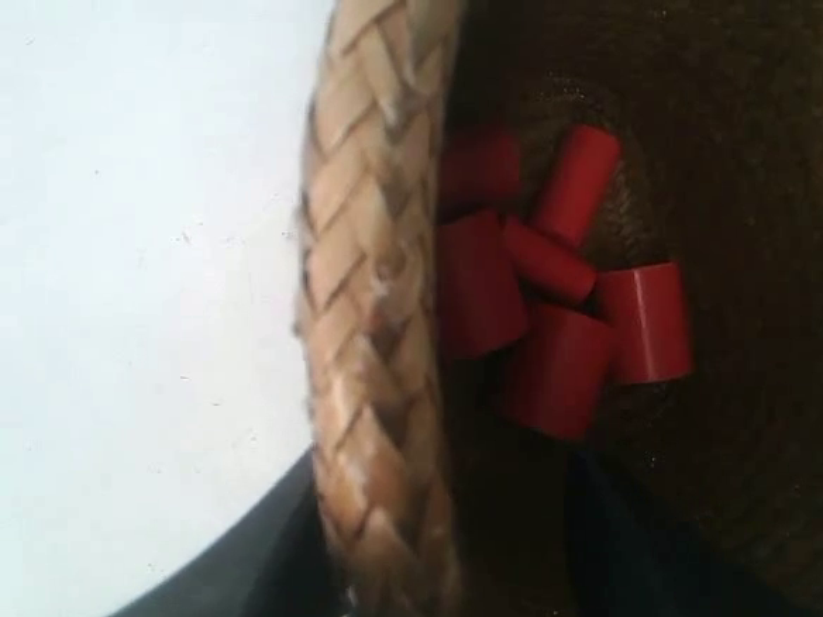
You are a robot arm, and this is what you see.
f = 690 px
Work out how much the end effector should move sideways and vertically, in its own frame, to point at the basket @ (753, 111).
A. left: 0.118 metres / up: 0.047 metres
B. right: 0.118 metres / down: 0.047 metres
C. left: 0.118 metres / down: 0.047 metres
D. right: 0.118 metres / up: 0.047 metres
D. right: 0.118 metres / up: 0.047 metres
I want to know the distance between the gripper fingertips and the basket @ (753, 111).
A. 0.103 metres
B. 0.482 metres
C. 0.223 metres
C. 0.223 metres
